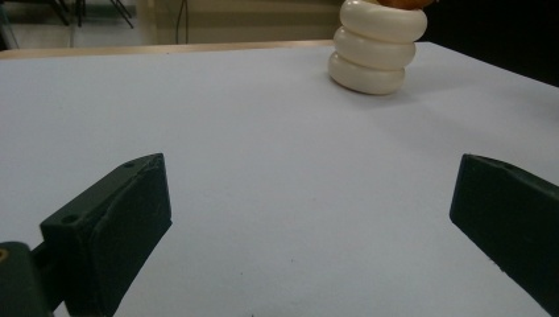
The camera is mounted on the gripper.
Which is farther away in this picture, the cup at 376,49 or the point at 71,138? Answer: cup at 376,49
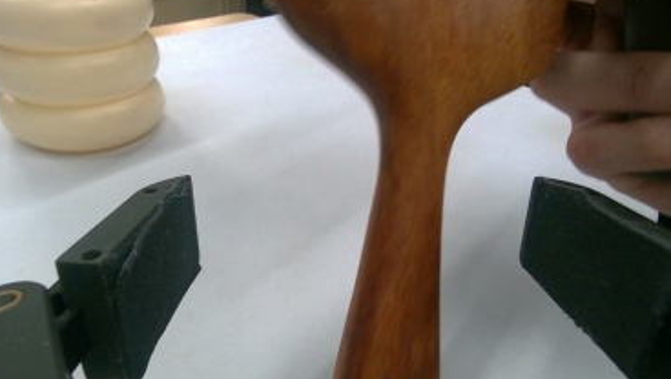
Which is farther away in this picture, the point at 400,108 or the point at 99,339? Answer: point at 400,108
